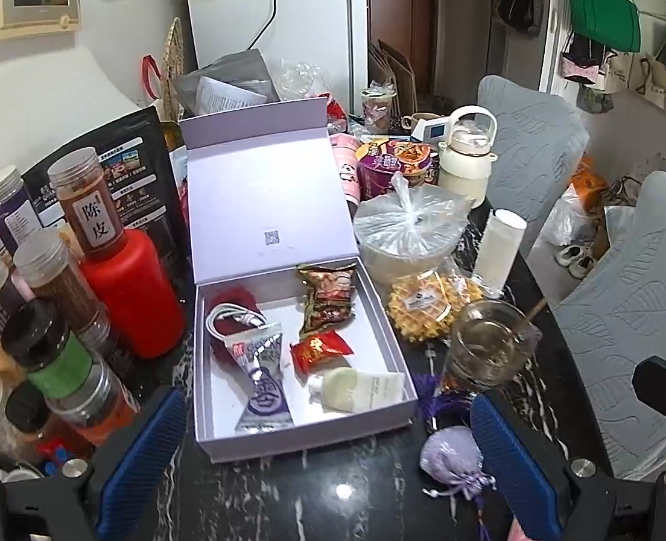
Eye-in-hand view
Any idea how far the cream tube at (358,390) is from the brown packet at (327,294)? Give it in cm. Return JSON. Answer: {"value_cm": 13.5}
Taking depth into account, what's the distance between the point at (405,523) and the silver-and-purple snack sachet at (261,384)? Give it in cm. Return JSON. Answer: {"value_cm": 20.6}
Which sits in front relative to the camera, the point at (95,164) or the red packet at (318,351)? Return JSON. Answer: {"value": "point at (95,164)"}
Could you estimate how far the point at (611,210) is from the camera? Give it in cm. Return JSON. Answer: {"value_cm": 148.8}
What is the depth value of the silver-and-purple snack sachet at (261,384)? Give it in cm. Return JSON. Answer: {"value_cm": 36.2}
